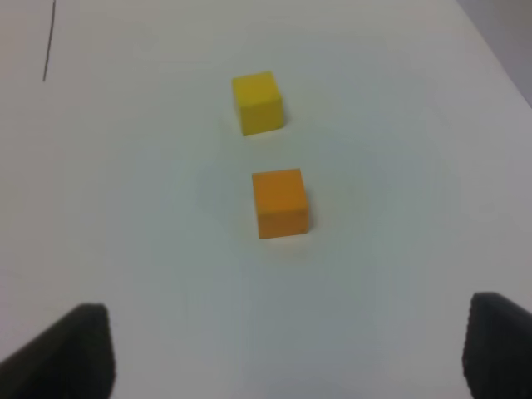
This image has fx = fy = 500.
> how wide would u say the yellow cube at x=258, y=96 is
41 mm.
> depth from camera for the yellow cube at x=258, y=96
465 mm.
> How broad is the orange block?
39 mm.
